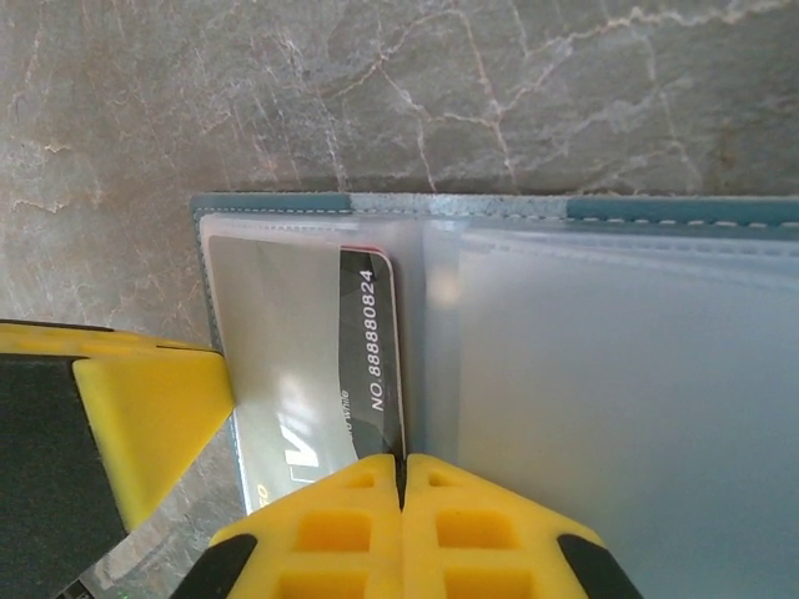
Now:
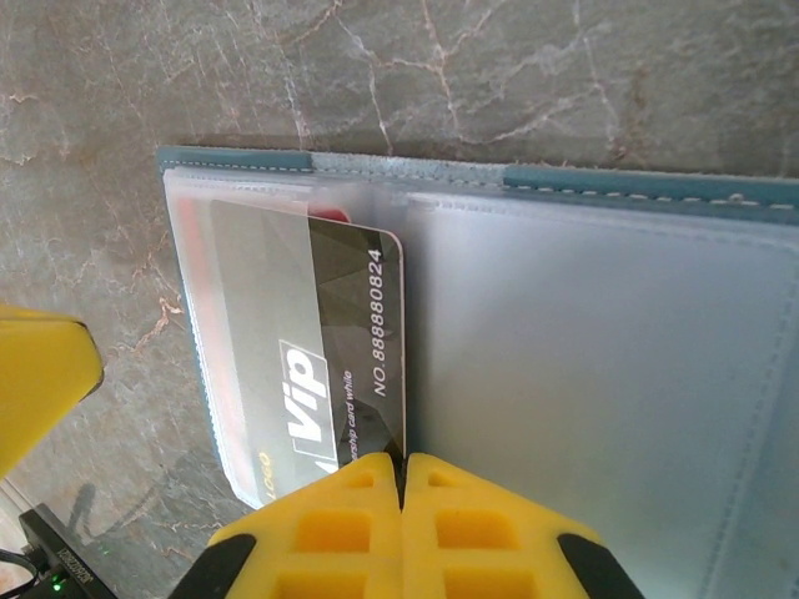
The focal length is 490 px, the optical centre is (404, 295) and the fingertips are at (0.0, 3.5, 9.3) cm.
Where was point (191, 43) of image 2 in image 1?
[228, 96]
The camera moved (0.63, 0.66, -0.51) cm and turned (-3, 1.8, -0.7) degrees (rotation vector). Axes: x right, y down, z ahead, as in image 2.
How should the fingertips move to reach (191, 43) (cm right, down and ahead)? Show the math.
In image 1: (228, 96)
Lens distortion: small
Without the rotation = (228, 96) rotated by (3, -1.8, 0.7) degrees = (209, 60)
Parallax in x = 209 - 191 = 18 px
Pixels from centre = 209 - 404 = -195 px
Depth = (focal length * move right - pixels from centre * move ahead) / parallax = (490 * 0.63 - (-195) * (-0.51)) / 18 = (308.7 - 99.45) / 18 = 209.25 / 18 = 11.6 cm
Right of the camera = (x - centre x) * depth / focal length = (191 - 404) * 11.6 / 490 = -5.0 cm
Down from the camera = (y - centre y) * depth / focal length = (43 - 295) * 11.6 / 490 = -6.0 cm
From the fingertips = (right, down, depth) - fingertips = (-5.0, -6.0, 11.6) - (0.0, 3.5, 9.3) = (-5.0, -9.5, 2.3) cm
Between the fingers? no
